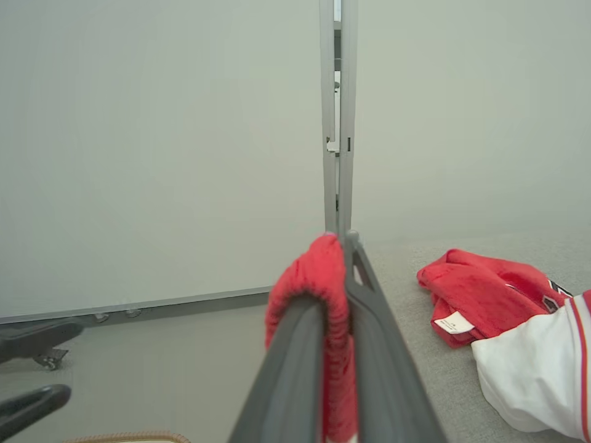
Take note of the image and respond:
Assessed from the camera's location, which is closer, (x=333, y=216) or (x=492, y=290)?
(x=492, y=290)

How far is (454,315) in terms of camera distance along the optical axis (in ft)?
0.999

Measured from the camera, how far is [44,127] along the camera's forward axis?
0.686 metres

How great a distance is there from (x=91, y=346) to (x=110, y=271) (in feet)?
0.702

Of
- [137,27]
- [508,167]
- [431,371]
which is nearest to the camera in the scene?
[431,371]

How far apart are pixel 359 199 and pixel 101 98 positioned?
644 mm

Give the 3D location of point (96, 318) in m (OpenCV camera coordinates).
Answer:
(-0.581, 0.285, 0.933)

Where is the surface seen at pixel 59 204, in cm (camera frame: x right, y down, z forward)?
(-55.5, -4.0, 75.4)

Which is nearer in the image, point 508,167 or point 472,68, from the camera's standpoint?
point 472,68

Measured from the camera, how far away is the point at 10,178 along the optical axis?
0.719 metres

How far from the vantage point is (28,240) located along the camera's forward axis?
77.9 centimetres

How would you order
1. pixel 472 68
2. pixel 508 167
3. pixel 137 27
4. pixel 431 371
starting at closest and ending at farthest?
1. pixel 431 371
2. pixel 137 27
3. pixel 472 68
4. pixel 508 167

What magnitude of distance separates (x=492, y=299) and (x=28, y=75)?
91.1 cm

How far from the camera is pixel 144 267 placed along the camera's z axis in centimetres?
83.8

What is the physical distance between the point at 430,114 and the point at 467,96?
109mm

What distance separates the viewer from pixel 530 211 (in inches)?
34.97

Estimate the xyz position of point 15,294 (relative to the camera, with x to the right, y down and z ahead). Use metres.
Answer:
(-0.729, 0.190, 0.830)

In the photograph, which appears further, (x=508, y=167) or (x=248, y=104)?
(x=508, y=167)

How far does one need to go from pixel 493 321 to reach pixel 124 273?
2.806 feet

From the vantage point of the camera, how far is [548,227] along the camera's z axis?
91.9 centimetres

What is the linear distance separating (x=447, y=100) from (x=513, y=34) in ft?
0.744

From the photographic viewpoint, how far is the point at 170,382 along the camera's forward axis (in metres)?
0.718

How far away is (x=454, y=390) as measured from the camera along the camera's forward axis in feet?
0.868
